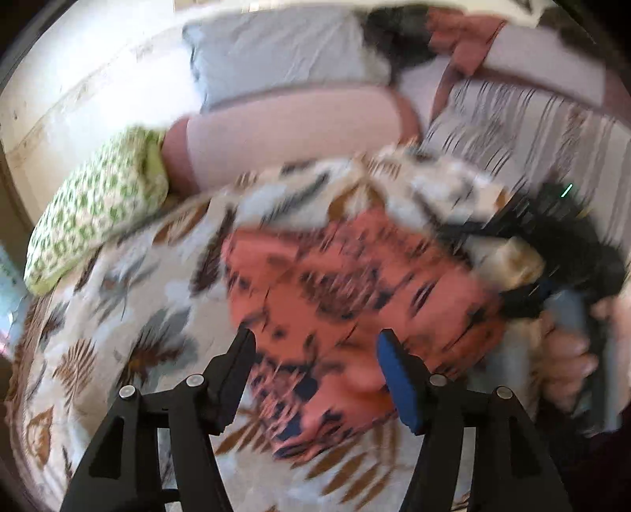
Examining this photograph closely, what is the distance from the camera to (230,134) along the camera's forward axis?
537 millimetres

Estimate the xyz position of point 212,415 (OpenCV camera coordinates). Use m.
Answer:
(-0.032, 0.046, 0.061)

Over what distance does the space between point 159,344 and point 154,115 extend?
0.83m

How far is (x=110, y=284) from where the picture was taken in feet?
1.14

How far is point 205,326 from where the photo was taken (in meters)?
0.28

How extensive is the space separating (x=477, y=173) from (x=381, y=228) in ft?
1.34

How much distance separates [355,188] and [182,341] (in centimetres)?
41.2

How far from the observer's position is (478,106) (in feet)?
1.56

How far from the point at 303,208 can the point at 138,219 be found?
39.4 centimetres

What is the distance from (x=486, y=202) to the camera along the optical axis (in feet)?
1.32

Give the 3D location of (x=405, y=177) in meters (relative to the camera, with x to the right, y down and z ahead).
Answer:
(0.194, -0.199, 0.465)

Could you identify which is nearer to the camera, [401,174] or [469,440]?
[469,440]

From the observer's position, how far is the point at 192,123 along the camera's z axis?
533mm

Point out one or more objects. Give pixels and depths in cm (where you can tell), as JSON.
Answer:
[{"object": "leaf-patterned blanket", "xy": [129, 314], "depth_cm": 29.6}, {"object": "grey pillow", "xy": [275, 51]}, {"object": "green checked pillow", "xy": [98, 205]}, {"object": "striped cushion", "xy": [524, 129]}, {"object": "pink bolster", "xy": [292, 133], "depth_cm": 57.5}]

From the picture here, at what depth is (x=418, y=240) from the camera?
0.29 metres

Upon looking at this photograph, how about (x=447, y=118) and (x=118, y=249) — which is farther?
(x=447, y=118)

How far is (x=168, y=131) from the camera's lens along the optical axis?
0.56 metres

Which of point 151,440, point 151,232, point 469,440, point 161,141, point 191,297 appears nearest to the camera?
point 151,440
